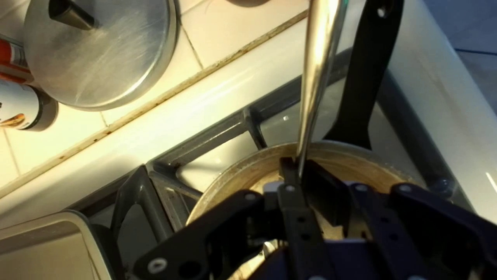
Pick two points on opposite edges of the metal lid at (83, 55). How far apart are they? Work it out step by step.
Physical size ≈ 15.1 cm
Edges: (24, 55), (172, 55)
Size in the image = 172 − 24 = 148 px
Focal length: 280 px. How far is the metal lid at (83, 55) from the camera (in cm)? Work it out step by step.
Distance from the camera = focal length × physical size / size in the image = 280 × 15.1 / 148 = 28.6 cm
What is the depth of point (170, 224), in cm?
26.5
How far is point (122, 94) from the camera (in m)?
0.26
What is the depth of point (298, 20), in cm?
25.6
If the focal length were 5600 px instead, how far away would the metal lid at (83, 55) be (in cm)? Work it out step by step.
Distance from the camera = focal length × physical size / size in the image = 5600 × 15.1 / 148 = 571.4 cm
